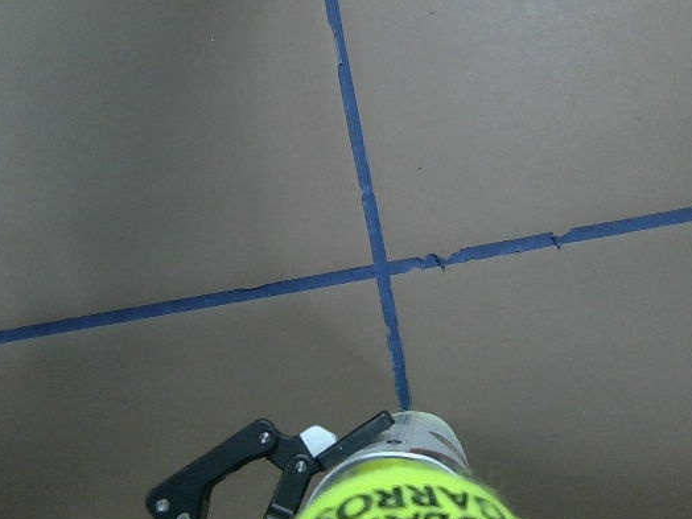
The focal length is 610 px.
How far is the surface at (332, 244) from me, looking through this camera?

45.5 centimetres

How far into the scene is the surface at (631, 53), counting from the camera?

44.5 centimetres

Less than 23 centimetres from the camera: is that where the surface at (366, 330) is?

no

